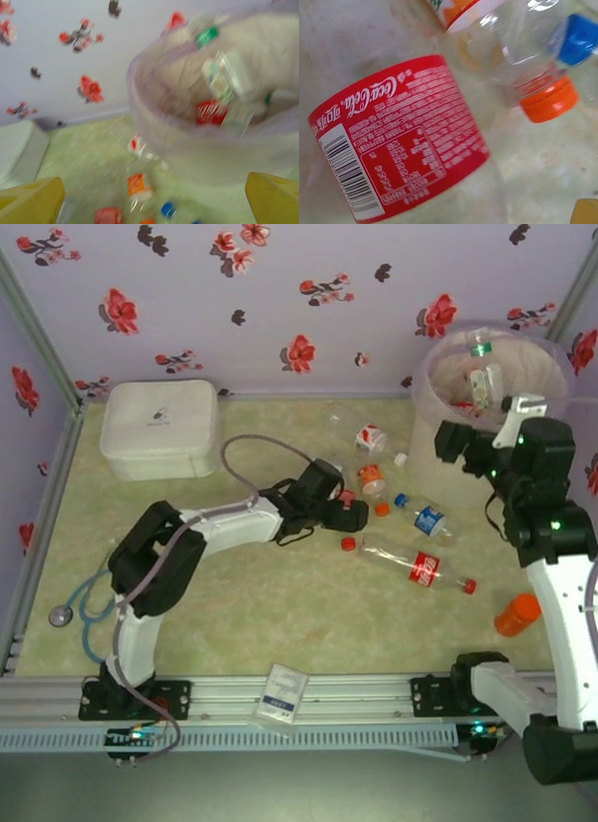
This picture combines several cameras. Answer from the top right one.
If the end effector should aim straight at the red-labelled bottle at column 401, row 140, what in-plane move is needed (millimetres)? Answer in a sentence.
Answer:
Correction is 11mm to the left and 19mm up.
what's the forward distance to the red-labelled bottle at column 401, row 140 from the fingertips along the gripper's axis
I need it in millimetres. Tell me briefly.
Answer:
Looks like 6mm.
